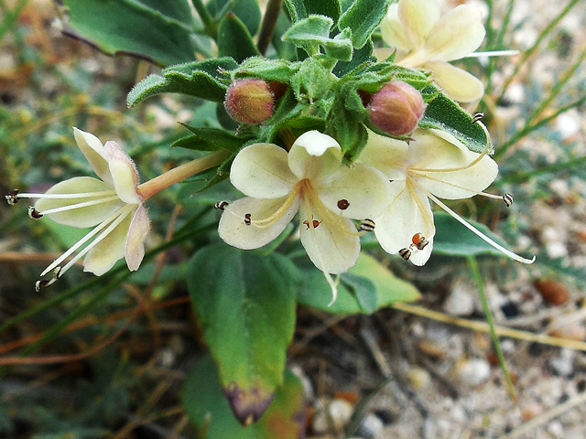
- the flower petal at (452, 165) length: 1.4 cm.
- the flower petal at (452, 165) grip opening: 0.9 cm.
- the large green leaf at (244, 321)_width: 1.8 cm.
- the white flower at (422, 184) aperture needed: 2.1 cm.
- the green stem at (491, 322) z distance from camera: 18.7 cm.
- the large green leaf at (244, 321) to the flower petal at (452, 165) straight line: 5.6 cm.
